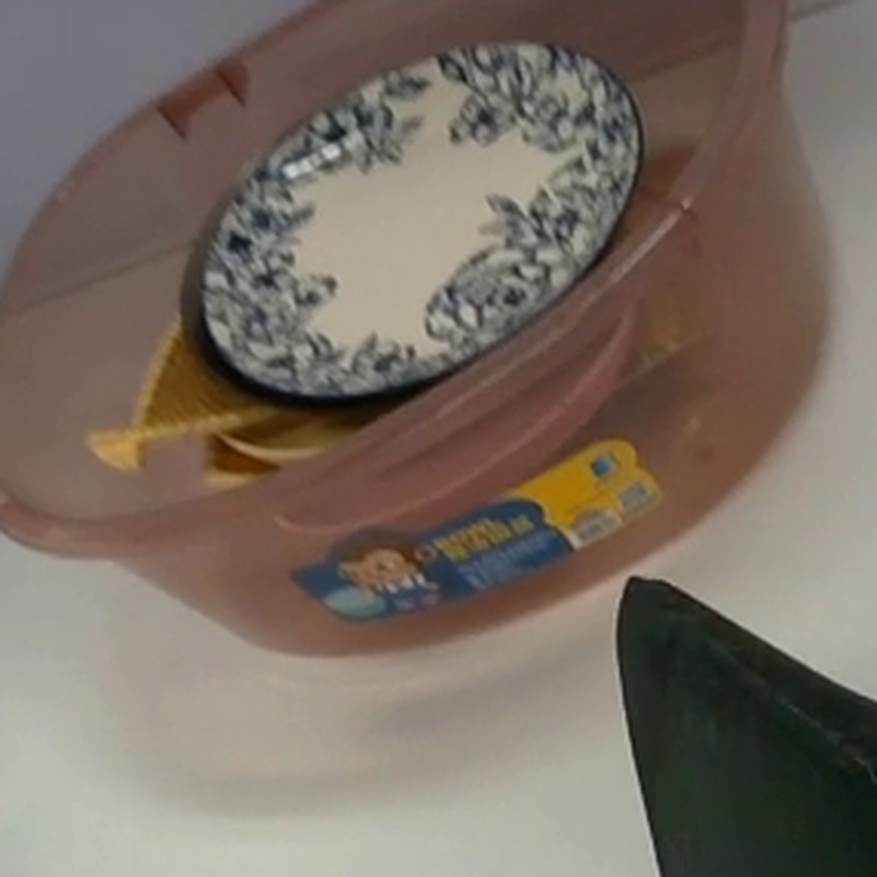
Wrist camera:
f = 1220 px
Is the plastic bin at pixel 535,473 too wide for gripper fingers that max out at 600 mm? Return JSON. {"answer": false}
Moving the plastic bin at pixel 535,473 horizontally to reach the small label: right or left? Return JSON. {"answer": "left"}
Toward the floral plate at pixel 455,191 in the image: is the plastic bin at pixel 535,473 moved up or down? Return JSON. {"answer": "up"}
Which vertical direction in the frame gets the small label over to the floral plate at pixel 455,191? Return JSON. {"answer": "up"}
